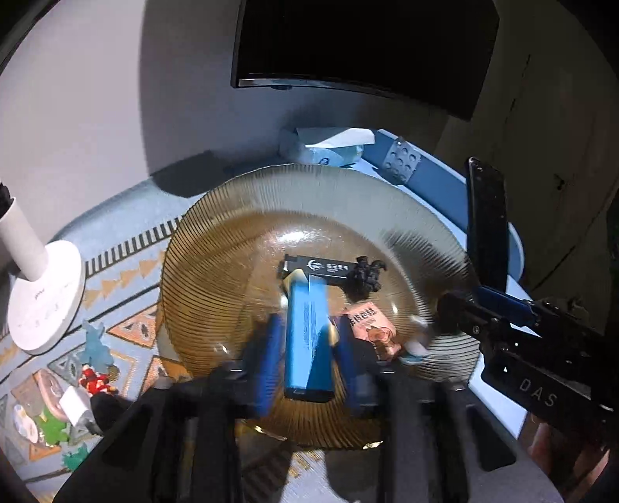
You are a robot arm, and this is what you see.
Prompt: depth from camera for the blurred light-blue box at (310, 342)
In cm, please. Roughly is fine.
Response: 11 cm

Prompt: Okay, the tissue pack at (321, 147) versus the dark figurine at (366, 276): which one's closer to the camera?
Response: The dark figurine

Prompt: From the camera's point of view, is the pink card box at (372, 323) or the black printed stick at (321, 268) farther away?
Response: The black printed stick

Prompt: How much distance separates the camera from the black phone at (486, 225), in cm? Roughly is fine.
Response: 21 cm

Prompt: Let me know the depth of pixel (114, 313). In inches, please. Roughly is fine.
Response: 7 in

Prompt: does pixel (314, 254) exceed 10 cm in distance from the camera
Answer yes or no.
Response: Yes

